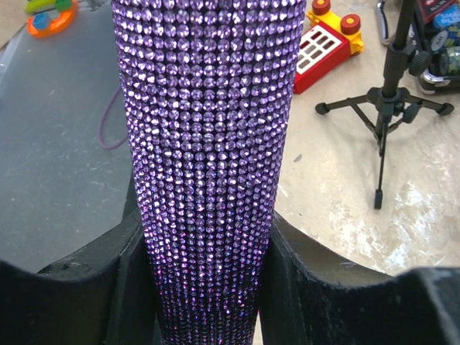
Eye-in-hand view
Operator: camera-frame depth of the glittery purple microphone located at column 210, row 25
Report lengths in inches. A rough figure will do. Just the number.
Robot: 2
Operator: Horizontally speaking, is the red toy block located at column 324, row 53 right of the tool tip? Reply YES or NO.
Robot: YES
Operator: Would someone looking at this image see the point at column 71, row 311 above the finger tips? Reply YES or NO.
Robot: NO
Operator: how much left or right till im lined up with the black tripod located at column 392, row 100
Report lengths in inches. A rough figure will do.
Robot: 8 right
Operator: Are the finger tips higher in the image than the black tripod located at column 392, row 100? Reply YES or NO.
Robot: NO
